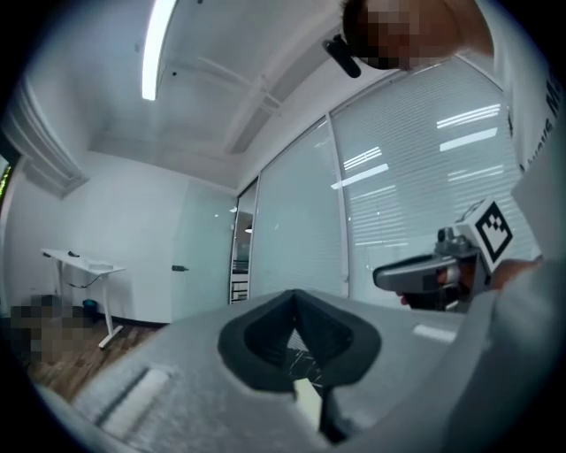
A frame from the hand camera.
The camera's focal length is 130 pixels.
**Question:** Please report the distance between the lens and the surface at (239, 230).
**Answer:** Close to 2.29 metres.

**Question:** For this image, is the camera closer to the surface at (244, 198) or not, when compared with the surface at (334, 215)? True or false?
**Answer:** False

**Question:** Which sits in front relative to the camera, the surface at (256, 136) or the surface at (197, 214)?
**Answer:** The surface at (197, 214) is closest.

**Question:** How far back from the lens is the surface at (225, 170)?
**Answer:** Somewhere near 2.38 metres.

**Question:** Distance of the surface at (318, 165) from the lens?
**Answer:** Close to 0.87 metres.

**Question:** How much distance lies between the surface at (334, 215) and the surface at (225, 170), point to point?
**Answer:** Roughly 2.45 metres.

